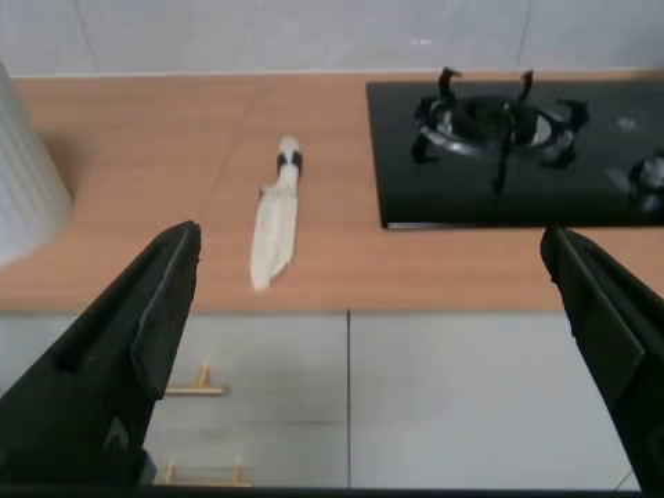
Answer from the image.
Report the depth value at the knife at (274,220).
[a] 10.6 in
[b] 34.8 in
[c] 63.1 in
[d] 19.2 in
[d] 19.2 in

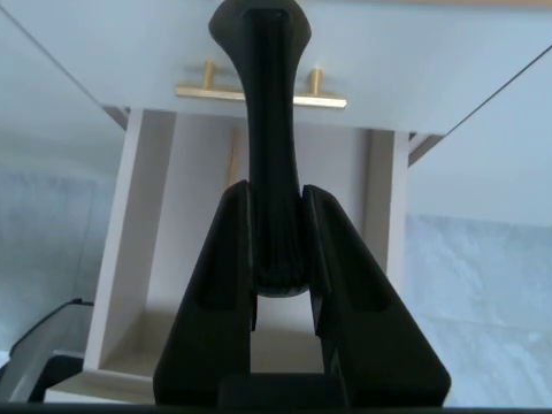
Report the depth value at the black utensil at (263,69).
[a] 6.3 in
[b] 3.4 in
[a] 6.3 in

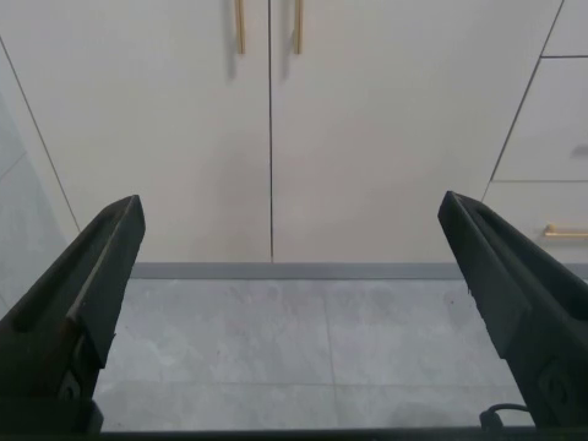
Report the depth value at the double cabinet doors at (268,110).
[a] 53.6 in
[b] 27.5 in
[b] 27.5 in

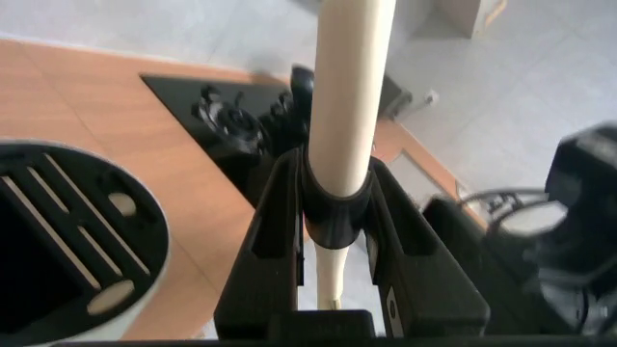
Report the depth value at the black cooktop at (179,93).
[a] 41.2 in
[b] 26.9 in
[b] 26.9 in

